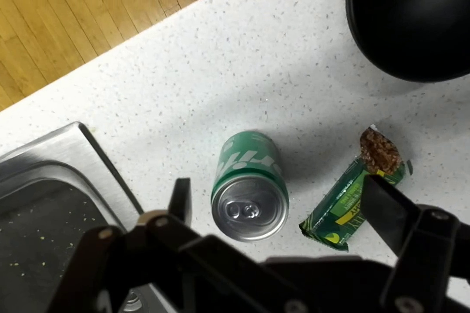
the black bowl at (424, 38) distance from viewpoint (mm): 258
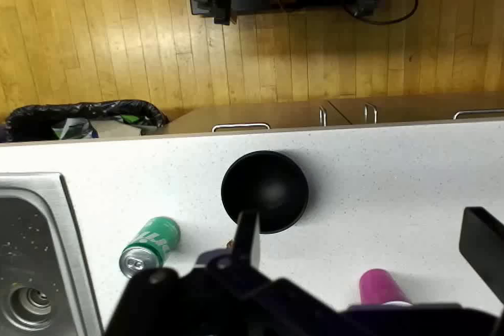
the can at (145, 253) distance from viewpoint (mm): 512
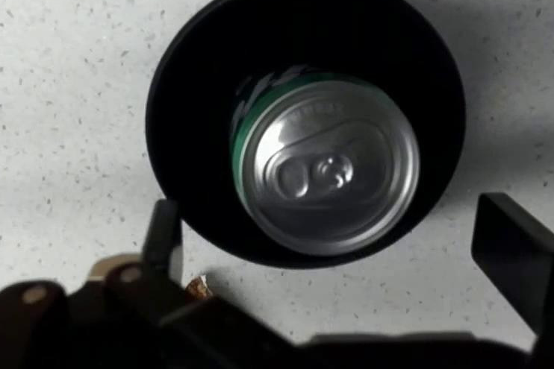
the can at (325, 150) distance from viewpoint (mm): 169
